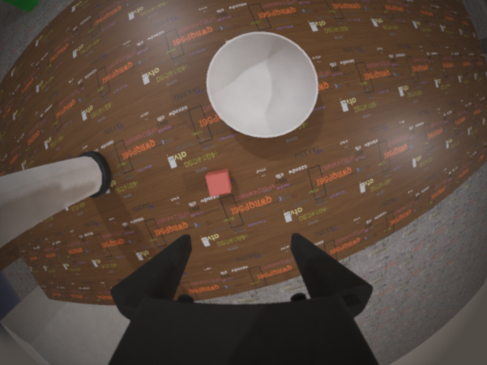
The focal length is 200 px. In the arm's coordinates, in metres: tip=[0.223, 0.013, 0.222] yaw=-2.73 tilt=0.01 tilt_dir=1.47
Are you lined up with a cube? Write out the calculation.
Cube: at (218, 182)
Where the gripper would land: (240, 173)
Error right in the image: about -0.032 m
Error up in the image: about -0.006 m
Image right, in the arm's axes = (cos(yaw), sin(yaw)) = (cos(-2.73), sin(-2.73)) = (-0.916, -0.400)
Image up, in the arm's axes = (-sin(yaw), cos(yaw)) = (0.400, -0.916)
Move = error right * image right + error up * image up = -0.032 * (-0.916, -0.400) + (-0.006) * (0.400, -0.916) = (0.027, 0.018) m
Goal = tip + move = (0.223, 0.013) + (0.027, 0.018) = (0.250, 0.031) m
Length of the move = sqrt(0.027^2 + 0.018^2) = 0.032 m
Lined up (within 0.02 m)? 0.032 >= 0.02, so no
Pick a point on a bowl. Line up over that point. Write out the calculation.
Bowl: at (262, 84)
Where the gripper would land: (240, 173)
Error right in the image: about 0.035 m
Error up in the image: about 0.143 m
Image right, in the arm's axes = (cos(yaw), sin(yaw)) = (cos(-2.73), sin(-2.73)) = (-0.916, -0.400)
Image up, in the arm's axes = (-sin(yaw), cos(yaw)) = (0.400, -0.916)
Move = error right * image right + error up * image up = 0.035 * (-0.916, -0.400) + 0.143 * (0.400, -0.916) = (0.025, -0.145) m
Goal = tip + move = (0.223, 0.013) + (0.025, -0.145) = (0.248, -0.132) m
Length of the move = sqrt(0.025^2 + (-0.145)^2) = 0.147 m
Lined up already (within 0.02 m)? 0.147 >= 0.02, so no
